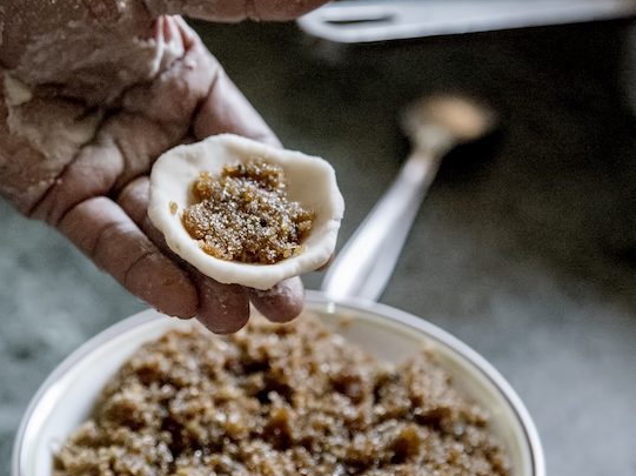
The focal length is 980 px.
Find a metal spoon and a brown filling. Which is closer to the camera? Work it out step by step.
Metal spoon: at (404, 193), depth ≈ 49.7 cm
Brown filling: at (247, 214), depth ≈ 33.4 cm
Compare the depths: 33.4 < 49.7
Closer: brown filling
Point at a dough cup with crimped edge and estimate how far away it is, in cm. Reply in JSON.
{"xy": [300, 190], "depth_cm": 35.4}
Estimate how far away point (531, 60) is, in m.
0.62
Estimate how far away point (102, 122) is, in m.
0.39
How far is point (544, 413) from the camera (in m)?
0.41
